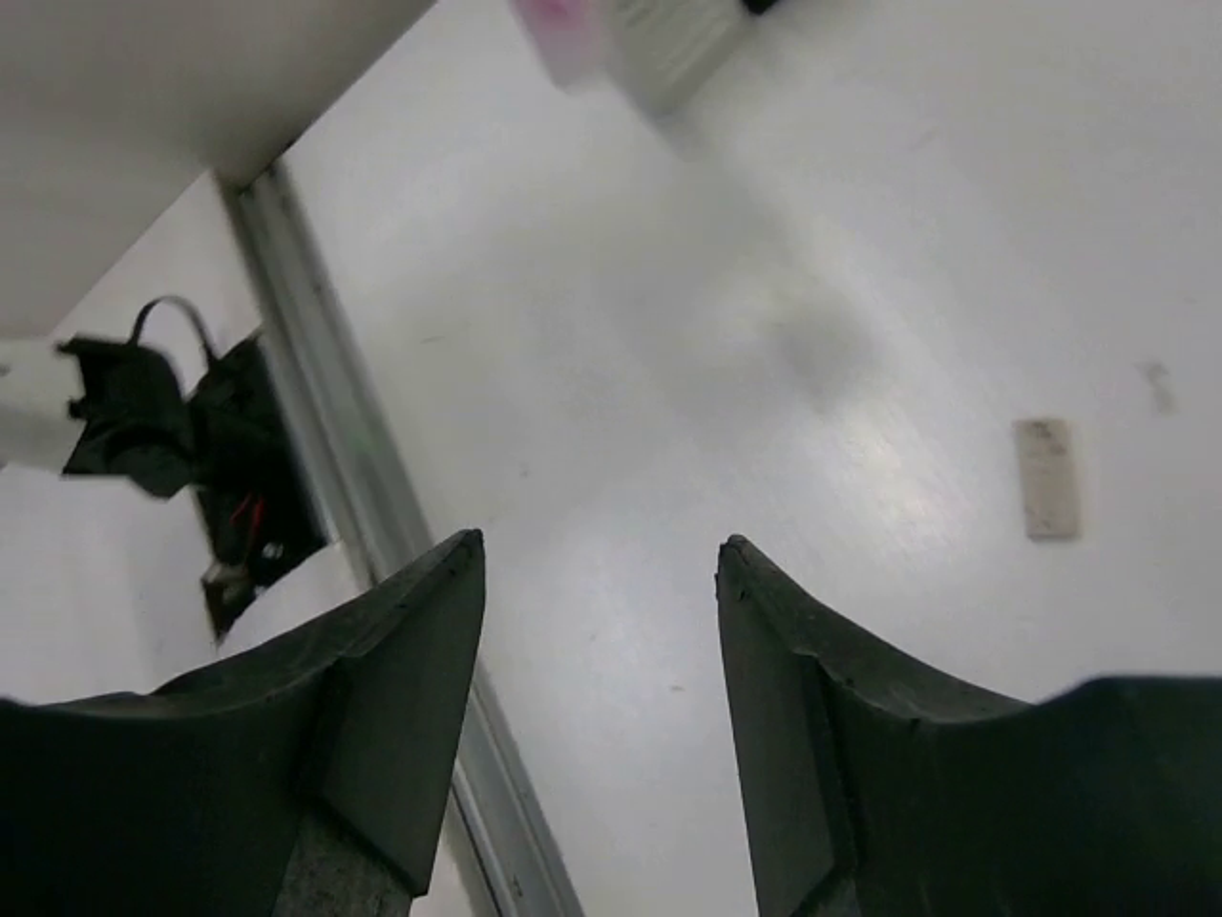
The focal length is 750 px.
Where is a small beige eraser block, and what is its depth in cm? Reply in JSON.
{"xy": [1045, 449], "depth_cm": 34.3}
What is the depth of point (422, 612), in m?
0.106
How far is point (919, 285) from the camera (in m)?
0.391
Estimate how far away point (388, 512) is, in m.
0.520
